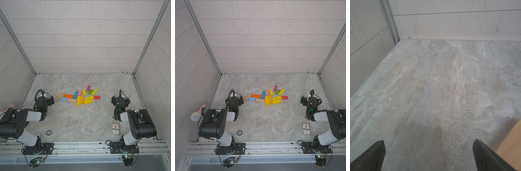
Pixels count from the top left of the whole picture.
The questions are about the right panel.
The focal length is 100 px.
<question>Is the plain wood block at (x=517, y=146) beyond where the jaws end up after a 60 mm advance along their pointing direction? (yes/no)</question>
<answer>No.</answer>
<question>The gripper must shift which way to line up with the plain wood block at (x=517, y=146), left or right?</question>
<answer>Right, judging by the image.</answer>
